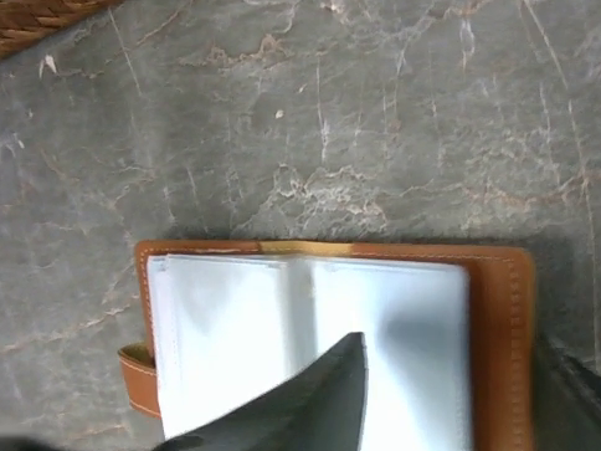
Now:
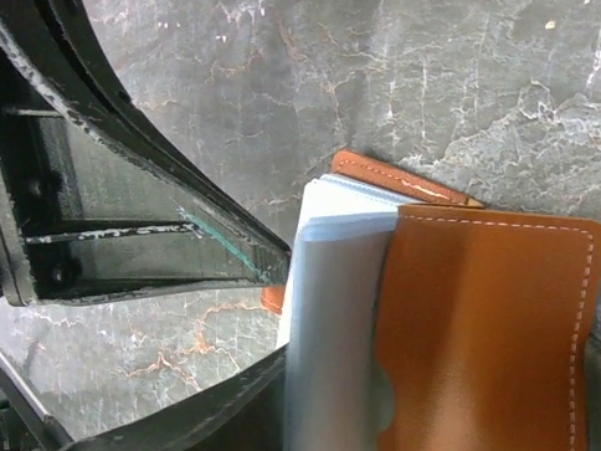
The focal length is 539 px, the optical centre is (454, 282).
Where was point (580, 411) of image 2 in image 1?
moved
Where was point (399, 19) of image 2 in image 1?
[153, 130]
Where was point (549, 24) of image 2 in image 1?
[278, 113]
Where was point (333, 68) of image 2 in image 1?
[107, 186]
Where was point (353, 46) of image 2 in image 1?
[119, 162]
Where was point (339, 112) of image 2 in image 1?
[126, 225]
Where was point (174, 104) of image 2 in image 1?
out of view
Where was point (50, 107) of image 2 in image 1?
out of view
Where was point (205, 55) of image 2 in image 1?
out of view
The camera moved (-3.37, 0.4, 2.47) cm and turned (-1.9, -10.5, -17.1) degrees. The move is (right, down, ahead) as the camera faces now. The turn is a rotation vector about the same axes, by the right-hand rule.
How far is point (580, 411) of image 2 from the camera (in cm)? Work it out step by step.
Match in image 1: it moved, so can't triangulate
Depth by eye ≈ 13.8 cm
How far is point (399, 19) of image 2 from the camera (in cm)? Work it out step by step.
Match in image 1: (153, 130)
Lens distortion: small
Corrected for the turn = (153, 130) rotated by (1.9, 10.5, 17.1) degrees = (323, 59)
Parallax in x = 323 − 399 = -76 px
Pixels from centre = 323 − 454 = -131 px
Depth = (focal length × move right − pixels from centre × move ahead) ÷ parallax = (539 × (-3.37) − (-131) × 2.47) ÷ (-76) = (-1816.43 − (-323.57)) ÷ (-76) = -1492.86 ÷ (-76) = 19.6 cm
